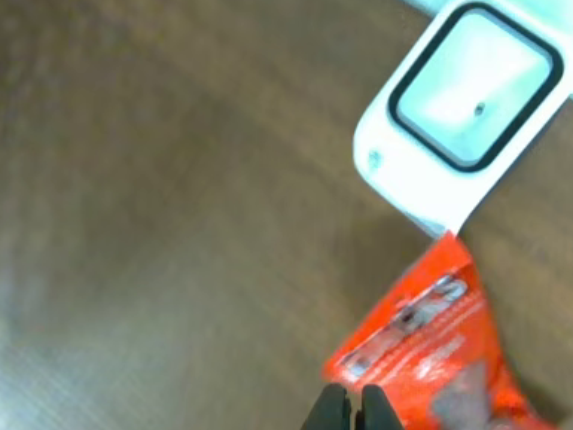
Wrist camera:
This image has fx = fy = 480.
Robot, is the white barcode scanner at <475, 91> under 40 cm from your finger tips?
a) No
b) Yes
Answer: b) Yes
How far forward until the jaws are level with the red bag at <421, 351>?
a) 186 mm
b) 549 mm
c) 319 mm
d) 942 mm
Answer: a) 186 mm
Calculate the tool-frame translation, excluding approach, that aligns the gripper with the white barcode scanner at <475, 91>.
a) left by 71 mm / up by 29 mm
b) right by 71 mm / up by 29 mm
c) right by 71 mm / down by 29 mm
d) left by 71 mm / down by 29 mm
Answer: b) right by 71 mm / up by 29 mm
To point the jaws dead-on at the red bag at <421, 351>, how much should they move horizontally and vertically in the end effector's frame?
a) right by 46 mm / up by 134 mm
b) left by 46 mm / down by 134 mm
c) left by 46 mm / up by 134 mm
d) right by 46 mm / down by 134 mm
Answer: d) right by 46 mm / down by 134 mm
